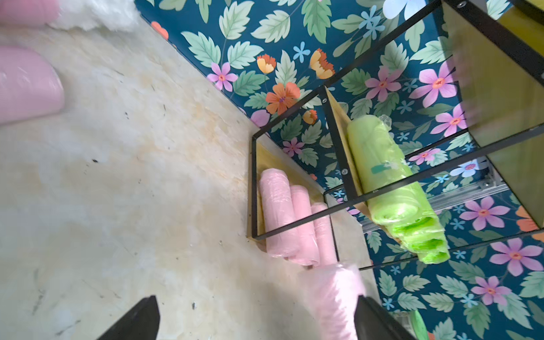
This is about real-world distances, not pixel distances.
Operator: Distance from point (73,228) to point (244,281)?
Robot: 8 in
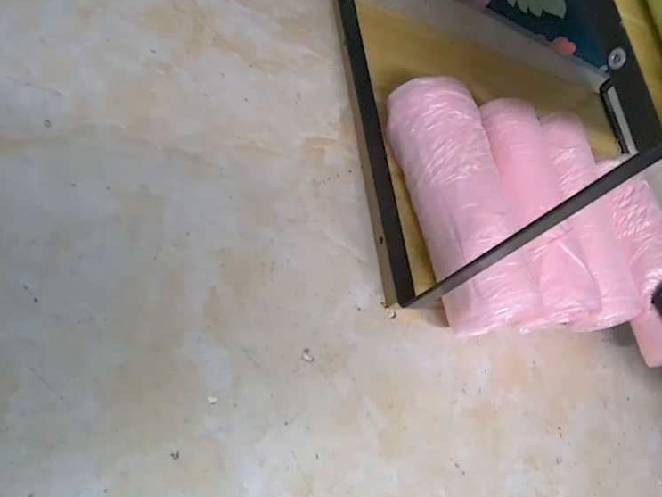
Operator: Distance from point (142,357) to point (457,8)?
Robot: 14 in
